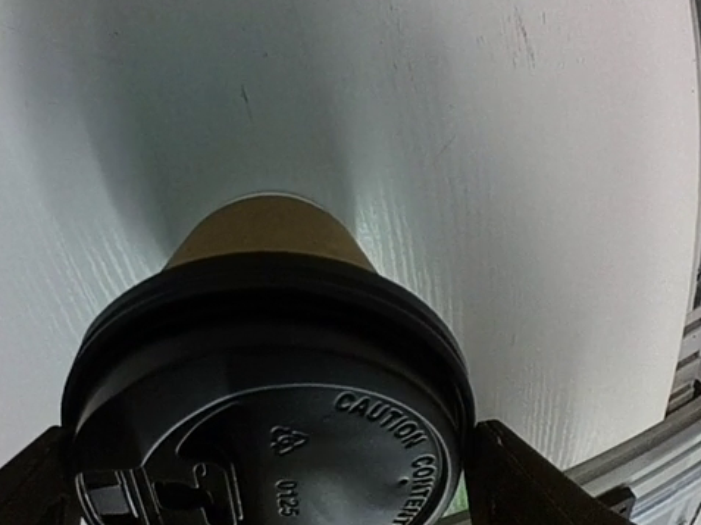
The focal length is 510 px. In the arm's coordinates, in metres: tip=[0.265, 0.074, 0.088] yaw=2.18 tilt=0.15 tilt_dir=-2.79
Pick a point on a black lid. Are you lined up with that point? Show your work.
Black lid: pixel (263, 400)
Spot straight below the gripper: (274, 457)
Offset right in the image: about -0.002 m
Offset up in the image: about 0.025 m
Image right, in the arm's axes = (cos(yaw), sin(yaw)) = (cos(2.18), sin(2.18)) = (-0.572, 0.820)
Image up, in the arm's axes = (-sin(yaw), cos(yaw)) = (-0.820, -0.572)
Move = offset right * image right + offset up * image up = -0.002 * (-0.572, 0.820) + 0.025 * (-0.820, -0.572) = (-0.019, -0.016) m
New position = tip + move = (0.265, 0.074) + (-0.019, -0.016) = (0.246, 0.058) m
Length of the move = sqrt((-0.019)^2 + (-0.016)^2) = 0.025 m
Lined up (within 0.02 m)? 0.025 >= 0.02, so no
